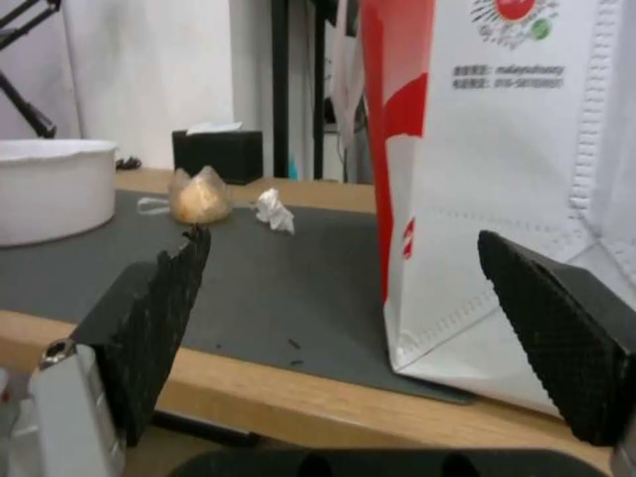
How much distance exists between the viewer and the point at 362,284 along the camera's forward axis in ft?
1.211

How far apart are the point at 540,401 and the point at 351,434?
117 mm

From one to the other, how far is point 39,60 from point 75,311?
99.5 centimetres

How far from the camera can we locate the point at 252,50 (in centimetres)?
97.0

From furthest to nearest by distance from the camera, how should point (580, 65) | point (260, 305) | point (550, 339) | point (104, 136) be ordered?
point (104, 136) > point (260, 305) > point (580, 65) > point (550, 339)

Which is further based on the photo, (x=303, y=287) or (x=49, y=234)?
(x=49, y=234)

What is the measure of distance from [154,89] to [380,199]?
2.990 ft

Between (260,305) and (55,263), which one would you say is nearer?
(260,305)

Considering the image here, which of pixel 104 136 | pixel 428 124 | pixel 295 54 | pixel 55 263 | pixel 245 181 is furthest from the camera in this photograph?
pixel 295 54

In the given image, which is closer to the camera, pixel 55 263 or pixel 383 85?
pixel 383 85

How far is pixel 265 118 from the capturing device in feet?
3.617

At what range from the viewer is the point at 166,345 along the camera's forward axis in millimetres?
91

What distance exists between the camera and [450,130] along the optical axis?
20.6 cm

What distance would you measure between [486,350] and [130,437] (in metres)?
0.204

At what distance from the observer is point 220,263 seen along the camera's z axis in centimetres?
40.6

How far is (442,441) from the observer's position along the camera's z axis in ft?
0.643

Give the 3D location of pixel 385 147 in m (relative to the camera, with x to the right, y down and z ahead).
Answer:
(0.051, -0.053, 0.251)

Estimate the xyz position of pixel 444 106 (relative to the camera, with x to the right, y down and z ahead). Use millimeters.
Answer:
(79, -63, 206)

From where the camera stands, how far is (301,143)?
1398 mm

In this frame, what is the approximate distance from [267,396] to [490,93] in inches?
8.09

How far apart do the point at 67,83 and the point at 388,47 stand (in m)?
1.131

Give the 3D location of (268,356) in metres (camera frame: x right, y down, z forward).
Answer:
(-0.042, 0.073, 0.261)

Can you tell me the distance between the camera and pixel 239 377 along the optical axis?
0.241m
